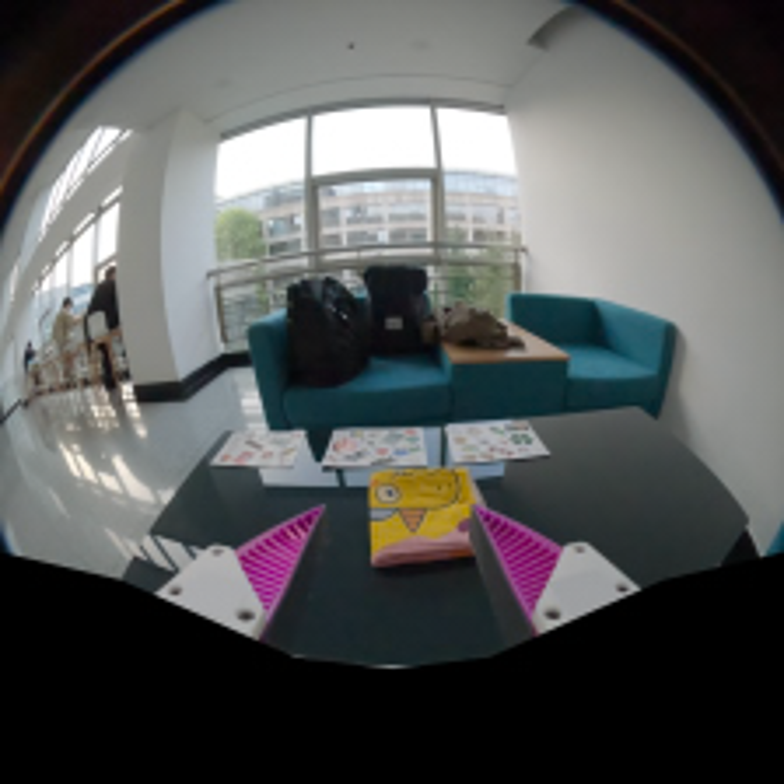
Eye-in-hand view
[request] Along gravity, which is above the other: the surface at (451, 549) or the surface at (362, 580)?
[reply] the surface at (451, 549)
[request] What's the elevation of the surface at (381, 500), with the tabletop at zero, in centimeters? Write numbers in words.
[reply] three centimetres
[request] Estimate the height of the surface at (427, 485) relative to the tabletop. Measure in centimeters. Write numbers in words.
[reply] three centimetres
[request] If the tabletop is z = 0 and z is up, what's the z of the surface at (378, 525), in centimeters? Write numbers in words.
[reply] three centimetres
